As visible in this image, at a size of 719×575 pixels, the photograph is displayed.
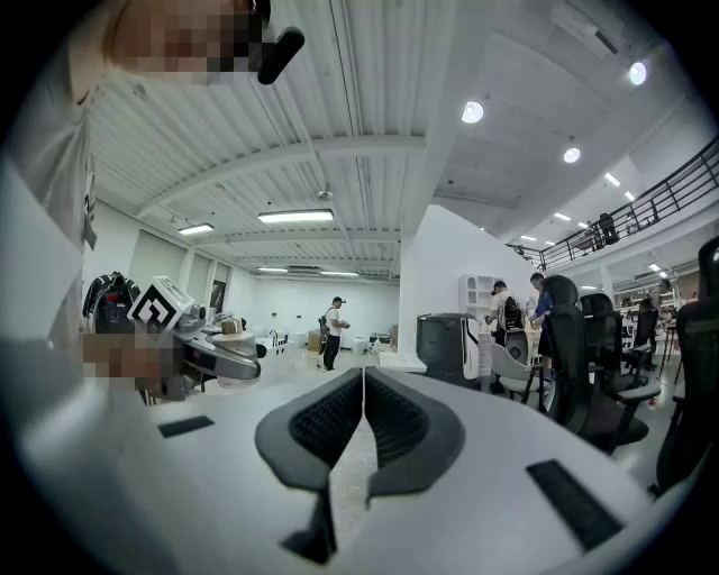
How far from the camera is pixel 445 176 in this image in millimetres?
5140

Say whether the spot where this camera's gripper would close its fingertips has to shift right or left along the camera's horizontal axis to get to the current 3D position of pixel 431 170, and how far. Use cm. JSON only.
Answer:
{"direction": "right", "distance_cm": 65.9}

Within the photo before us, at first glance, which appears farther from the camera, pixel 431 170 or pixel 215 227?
pixel 215 227

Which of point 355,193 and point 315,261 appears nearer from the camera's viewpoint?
point 355,193

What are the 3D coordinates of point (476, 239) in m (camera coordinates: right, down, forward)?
(2.590, -1.030, 3.389)

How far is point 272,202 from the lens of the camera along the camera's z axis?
2363 millimetres

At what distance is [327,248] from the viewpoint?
4207 millimetres

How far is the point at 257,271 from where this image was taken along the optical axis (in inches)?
220.14

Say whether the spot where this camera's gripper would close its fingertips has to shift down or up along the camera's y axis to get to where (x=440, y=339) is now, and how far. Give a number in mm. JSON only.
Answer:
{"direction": "down", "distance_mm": 600}

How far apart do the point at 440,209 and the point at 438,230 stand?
0.62 m

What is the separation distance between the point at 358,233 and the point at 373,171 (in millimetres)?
1441

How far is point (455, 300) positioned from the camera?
3.13m

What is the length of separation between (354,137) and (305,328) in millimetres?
5310

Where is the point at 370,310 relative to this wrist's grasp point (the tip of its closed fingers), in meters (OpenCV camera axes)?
(0.236, 0.773, 5.322)

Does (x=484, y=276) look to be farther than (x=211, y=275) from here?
No

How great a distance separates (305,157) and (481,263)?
12.256 ft

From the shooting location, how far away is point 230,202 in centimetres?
227.3

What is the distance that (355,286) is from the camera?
557.1 cm

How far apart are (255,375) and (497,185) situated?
7947mm

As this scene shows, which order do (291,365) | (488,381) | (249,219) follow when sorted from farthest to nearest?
1. (291,365)
2. (249,219)
3. (488,381)

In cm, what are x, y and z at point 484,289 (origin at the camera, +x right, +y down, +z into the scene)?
(245.9, 8.6, 301.5)

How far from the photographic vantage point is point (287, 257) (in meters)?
5.05

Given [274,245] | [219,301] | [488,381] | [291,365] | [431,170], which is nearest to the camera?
[431,170]

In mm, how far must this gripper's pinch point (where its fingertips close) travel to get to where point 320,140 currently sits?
1922

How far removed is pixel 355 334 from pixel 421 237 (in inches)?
139.85

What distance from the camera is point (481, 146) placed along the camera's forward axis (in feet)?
11.72

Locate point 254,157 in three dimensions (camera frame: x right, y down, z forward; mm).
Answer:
(-1158, -1358, 1378)
